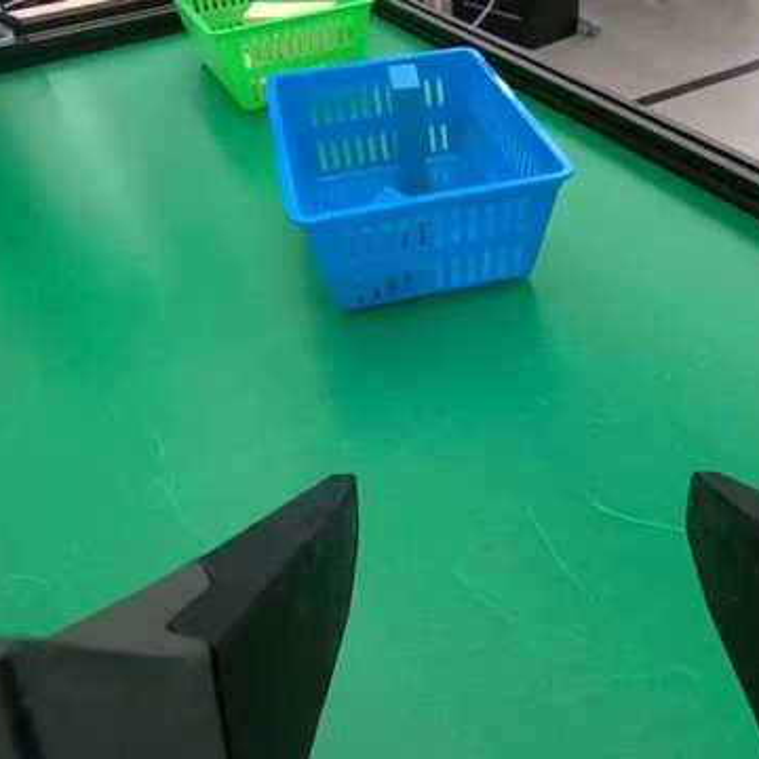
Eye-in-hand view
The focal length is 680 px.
side shift to align with the green basket @ <308, 41> ... left: 10.4 centimetres
the blue basket @ <424, 169> lateral position vs fingertips ... left: 2.5 centimetres
the green basket @ <308, 41> approach depth from the fingertips ... 39.0 centimetres
